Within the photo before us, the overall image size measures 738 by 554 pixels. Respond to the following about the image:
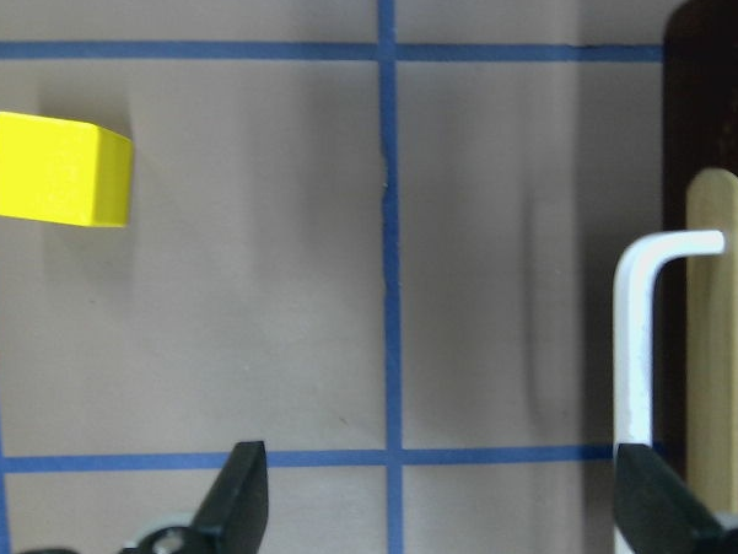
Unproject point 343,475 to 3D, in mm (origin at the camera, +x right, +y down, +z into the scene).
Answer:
(-15, 120, 344)

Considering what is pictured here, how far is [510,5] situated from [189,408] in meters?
0.301

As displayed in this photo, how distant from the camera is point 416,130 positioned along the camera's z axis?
1.087 ft

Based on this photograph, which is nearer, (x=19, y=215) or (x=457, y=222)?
(x=19, y=215)

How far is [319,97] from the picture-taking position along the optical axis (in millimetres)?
328

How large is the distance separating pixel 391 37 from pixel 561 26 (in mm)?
101

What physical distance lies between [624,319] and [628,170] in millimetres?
184

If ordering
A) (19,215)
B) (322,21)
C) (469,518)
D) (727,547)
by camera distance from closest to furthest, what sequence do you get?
(727,547), (19,215), (322,21), (469,518)

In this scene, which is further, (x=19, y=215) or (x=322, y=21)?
(x=322, y=21)

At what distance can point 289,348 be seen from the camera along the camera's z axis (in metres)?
0.337

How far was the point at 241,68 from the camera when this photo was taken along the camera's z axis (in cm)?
32.5

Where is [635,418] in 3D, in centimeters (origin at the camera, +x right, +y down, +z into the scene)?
(8.9, 4.7, 18.8)

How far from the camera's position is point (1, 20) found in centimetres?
31.8

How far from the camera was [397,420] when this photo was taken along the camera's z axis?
1.124ft

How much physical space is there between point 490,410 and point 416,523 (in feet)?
0.270

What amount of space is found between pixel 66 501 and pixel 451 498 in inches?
8.96

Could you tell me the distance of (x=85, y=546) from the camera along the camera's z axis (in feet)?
1.116

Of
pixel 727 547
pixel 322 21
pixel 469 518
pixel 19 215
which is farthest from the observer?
pixel 469 518

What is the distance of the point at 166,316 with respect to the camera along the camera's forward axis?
1.095 ft

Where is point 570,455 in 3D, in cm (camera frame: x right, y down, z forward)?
(12.4, 11.0, 34.8)

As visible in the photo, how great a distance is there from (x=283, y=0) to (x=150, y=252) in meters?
0.162

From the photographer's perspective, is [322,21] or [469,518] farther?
[469,518]

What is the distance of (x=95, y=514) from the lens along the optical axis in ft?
1.111
